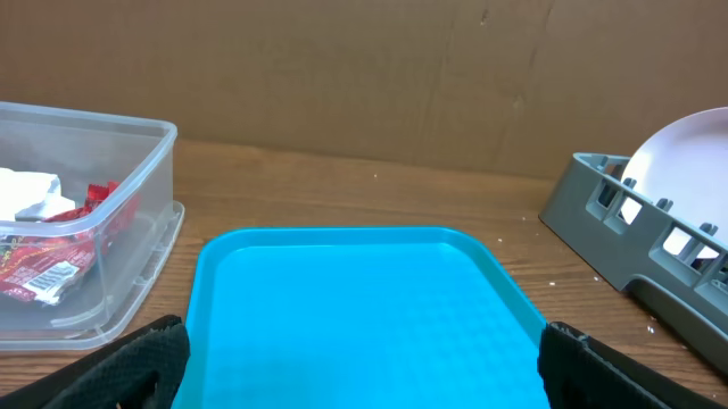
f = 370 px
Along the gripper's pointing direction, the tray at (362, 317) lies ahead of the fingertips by 17.4 cm.
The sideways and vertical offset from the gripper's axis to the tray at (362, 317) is 0.3 cm to the left and 15.6 cm down.
